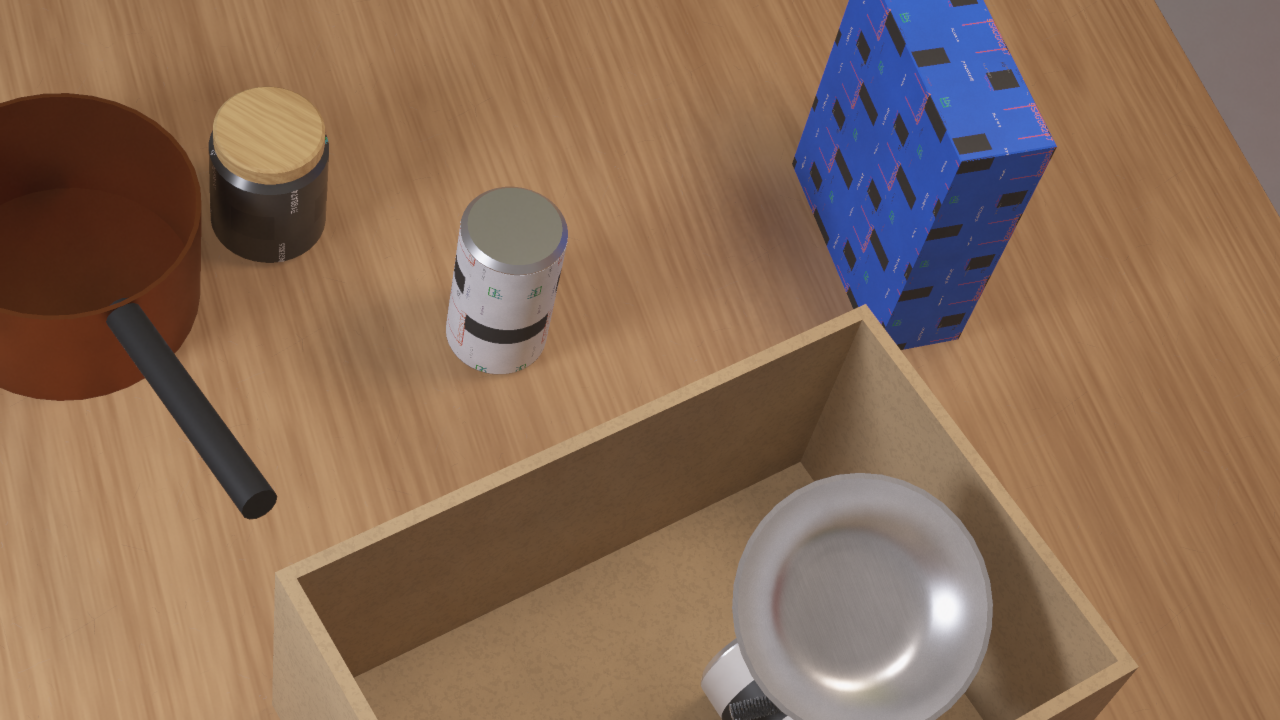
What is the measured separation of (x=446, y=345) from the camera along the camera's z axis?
137.7 centimetres

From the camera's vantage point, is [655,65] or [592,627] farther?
[655,65]

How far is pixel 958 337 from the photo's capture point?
1.440 meters

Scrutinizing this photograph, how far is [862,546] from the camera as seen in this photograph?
3.877 feet

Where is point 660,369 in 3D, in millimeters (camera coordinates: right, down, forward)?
(14, 6, 1392)

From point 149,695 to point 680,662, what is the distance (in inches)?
12.32

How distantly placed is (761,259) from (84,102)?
46.0cm

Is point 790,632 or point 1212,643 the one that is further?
point 1212,643

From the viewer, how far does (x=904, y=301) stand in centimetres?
137.2

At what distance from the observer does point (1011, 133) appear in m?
1.265

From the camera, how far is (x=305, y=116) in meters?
1.333

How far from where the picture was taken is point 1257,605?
1.365 m

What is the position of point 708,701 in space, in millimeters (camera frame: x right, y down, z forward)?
(41, 205, 1266)

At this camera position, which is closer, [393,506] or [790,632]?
[790,632]

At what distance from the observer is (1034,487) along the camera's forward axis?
1.388 m

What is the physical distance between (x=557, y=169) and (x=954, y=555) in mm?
449

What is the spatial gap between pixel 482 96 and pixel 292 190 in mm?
214
